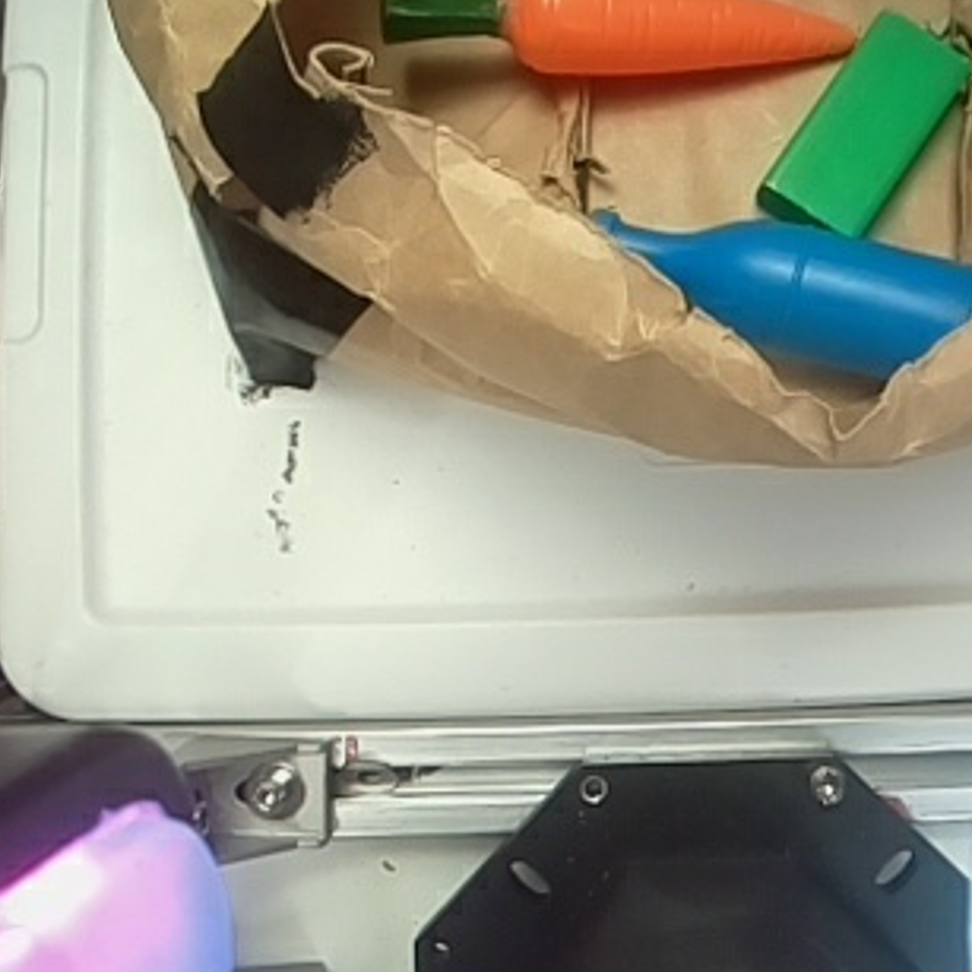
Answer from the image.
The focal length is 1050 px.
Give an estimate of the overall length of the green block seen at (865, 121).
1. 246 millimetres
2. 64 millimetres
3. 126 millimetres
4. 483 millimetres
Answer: 2
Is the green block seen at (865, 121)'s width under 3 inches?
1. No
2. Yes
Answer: 2
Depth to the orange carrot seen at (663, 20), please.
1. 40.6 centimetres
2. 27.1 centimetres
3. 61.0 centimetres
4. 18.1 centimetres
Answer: 2
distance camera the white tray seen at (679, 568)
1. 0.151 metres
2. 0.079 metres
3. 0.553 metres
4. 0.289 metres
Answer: 4
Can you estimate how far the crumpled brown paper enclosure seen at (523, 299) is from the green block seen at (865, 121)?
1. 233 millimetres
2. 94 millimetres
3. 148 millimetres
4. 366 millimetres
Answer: 3
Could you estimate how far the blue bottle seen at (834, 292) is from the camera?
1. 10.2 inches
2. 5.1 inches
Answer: 1
